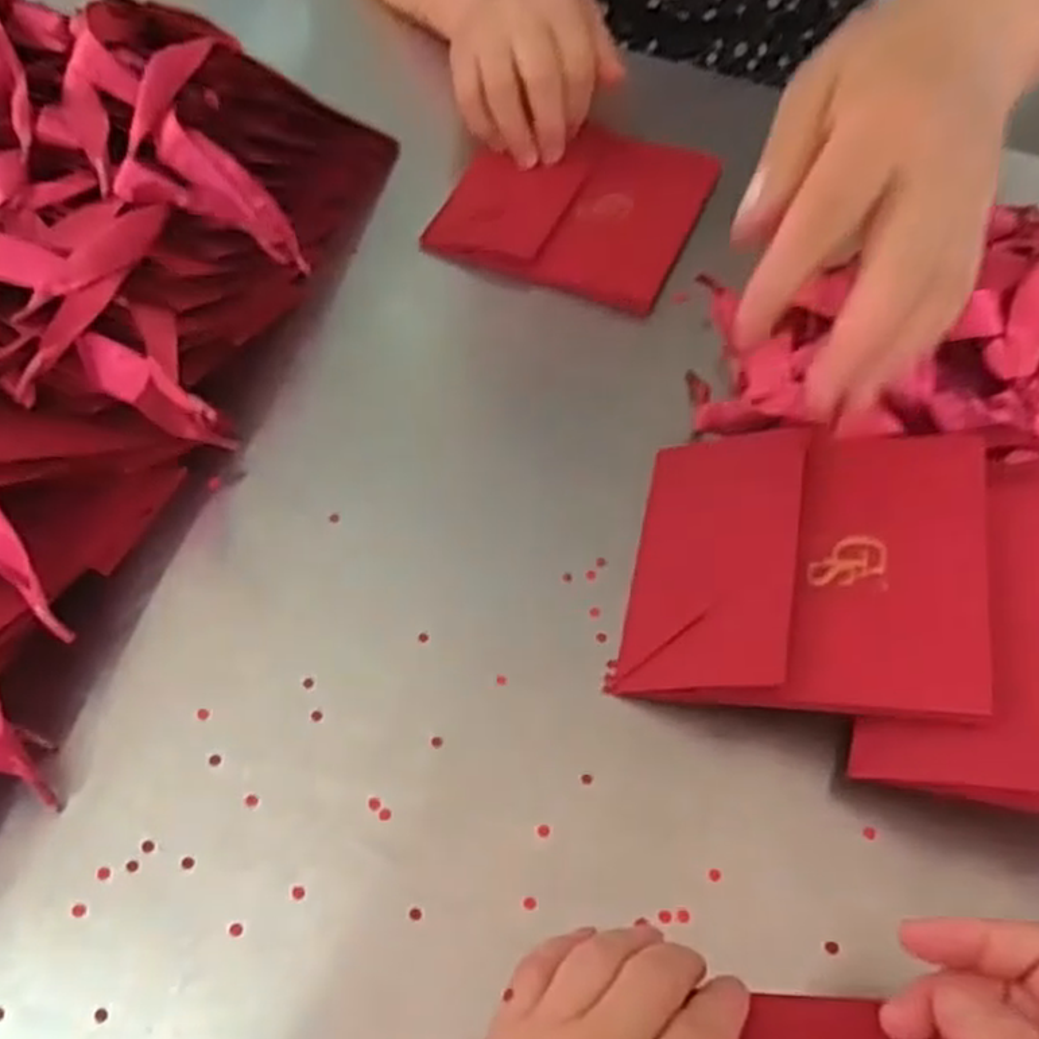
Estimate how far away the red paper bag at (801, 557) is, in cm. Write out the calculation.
Endpoints: (628, 595), (992, 593)
True size: about 15.6 cm
Size in pixels = sqrt((992 - 628)^2 + (595 - 593)^2) = 364 px
Focal length: about 960 px
Distance = focal length * true size / size in pixels = 960 * 15.6 / 364 = 41.1 cm
